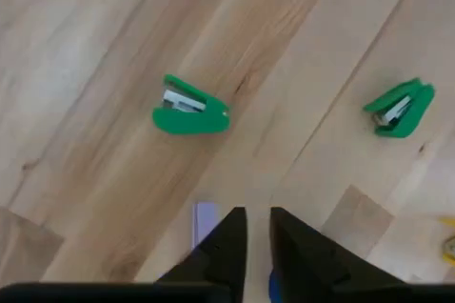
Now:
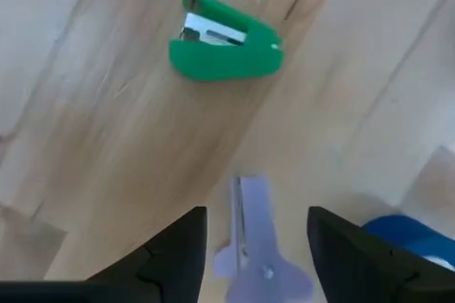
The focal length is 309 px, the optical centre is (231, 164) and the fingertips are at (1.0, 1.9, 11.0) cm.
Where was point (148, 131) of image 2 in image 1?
[134, 166]
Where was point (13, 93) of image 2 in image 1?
[40, 136]
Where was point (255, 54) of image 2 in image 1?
[211, 118]
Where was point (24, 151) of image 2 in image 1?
[41, 176]
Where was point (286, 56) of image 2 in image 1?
[235, 118]
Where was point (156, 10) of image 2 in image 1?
[145, 85]
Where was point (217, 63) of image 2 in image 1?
[185, 123]
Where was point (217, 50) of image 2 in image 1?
[185, 115]
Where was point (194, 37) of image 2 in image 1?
[170, 106]
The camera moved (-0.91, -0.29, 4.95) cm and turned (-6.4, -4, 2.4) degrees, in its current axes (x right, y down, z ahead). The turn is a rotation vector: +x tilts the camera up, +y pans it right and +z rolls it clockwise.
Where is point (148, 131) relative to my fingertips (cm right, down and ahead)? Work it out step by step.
Same point in image 1: (134, 166)
Lens distortion: small
Without the rotation = (134, 166) rotated by (6.4, 4, -2.4) degrees = (156, 135)
Disparity in x = 156 - 148 = 8 px, too small to triangulate
Estimated depth ~ 12.2 cm
Right of the camera = (x - centre x) * depth / focal length = (148 - 231) * 12.2 / 309 = -3.3 cm
Down from the camera = (y - centre y) * depth / focal length = (131 - 164) * 12.2 / 309 = -1.3 cm
From the fingertips = (right, down, depth) - fingertips = (-3.3, -1.3, 12.2) - (1.0, 1.9, 11.0) = (-4.3, -3.2, 1.2) cm
Would the fingertips close on that exact spot? no
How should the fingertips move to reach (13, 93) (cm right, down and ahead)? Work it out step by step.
Same point in image 1: (40, 136)
Lens distortion: small
Without the rotation = (40, 136) rotated by (6.4, 4, -2.4) degrees = (64, 110)
Disparity in x = 64 - 13 = 51 px
Pixels from centre = 64 - 231 = -167 px
Depth = (focal length * move right - pixels from centre * move ahead) / disparity = (309 * (-0.91) - (-167) * 4.95) / 51 = (-281.19 - (-826.65)) / 51 = 545.46 / 51 = 10.7 cm
Right of the camera = (x - centre x) * depth / focal length = (13 - 231) * 10.7 / 309 = -7.5 cm
Down from the camera = (y - centre y) * depth / focal length = (93 - 164) * 10.7 / 309 = -2.5 cm
From the fingertips = (right, down, depth) - fingertips = (-7.5, -2.5, 10.7) - (1.0, 1.9, 11.0) = (-8.5, -4.4, -0.3) cm
Would the fingertips close on that exact spot? no
